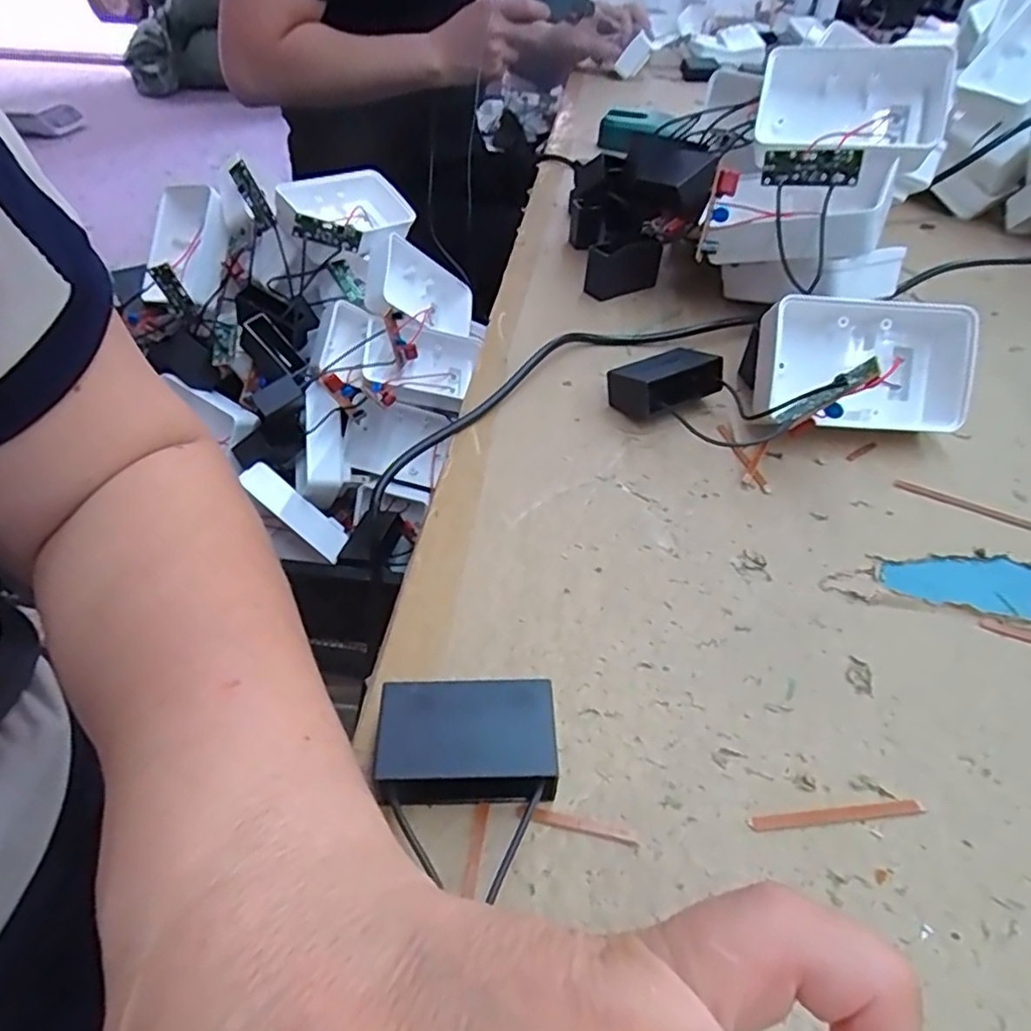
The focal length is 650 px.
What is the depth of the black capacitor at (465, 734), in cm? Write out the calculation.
Opposite edges: (375, 744), (556, 739)
True size ≈ 5.0 cm
Apparent size = √((556 - 375)² + (744 - 739)²) = 181 px
Distance from the camera = focal length × true size / apparent size = 650 × 5.0 / 181 = 18.0 cm
